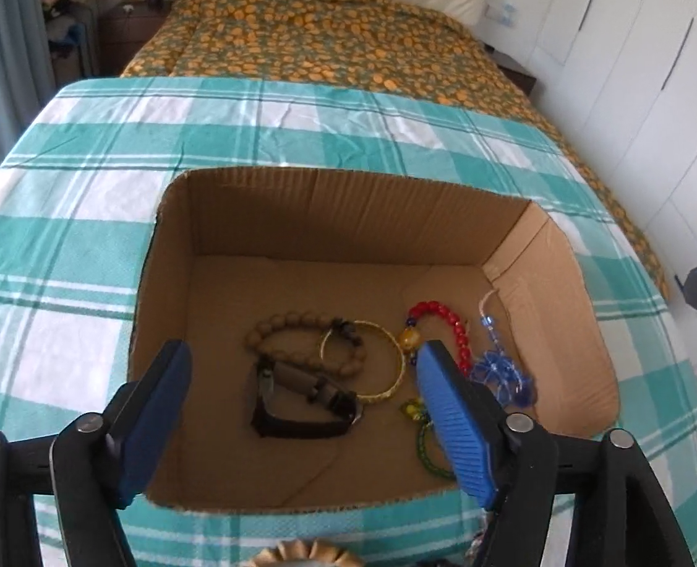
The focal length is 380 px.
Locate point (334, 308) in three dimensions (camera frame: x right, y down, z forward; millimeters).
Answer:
(-10, 19, 294)

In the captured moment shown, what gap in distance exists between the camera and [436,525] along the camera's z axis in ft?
0.703

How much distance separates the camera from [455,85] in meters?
1.427

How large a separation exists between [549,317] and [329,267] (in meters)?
0.189

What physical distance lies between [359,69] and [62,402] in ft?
4.697

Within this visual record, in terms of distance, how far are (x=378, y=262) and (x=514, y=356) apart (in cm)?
14.6

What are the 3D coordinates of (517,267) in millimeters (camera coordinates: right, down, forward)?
(154, -12, 323)

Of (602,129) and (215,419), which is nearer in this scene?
(215,419)

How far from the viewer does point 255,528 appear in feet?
0.622

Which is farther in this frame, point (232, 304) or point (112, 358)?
point (232, 304)

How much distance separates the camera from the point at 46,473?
0.177 feet

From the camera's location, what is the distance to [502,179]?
1.590 ft

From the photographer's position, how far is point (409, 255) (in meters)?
0.327

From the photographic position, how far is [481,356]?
0.296 metres

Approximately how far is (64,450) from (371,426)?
211 mm

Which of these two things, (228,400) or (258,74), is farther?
(258,74)

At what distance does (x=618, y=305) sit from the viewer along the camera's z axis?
1.280 ft
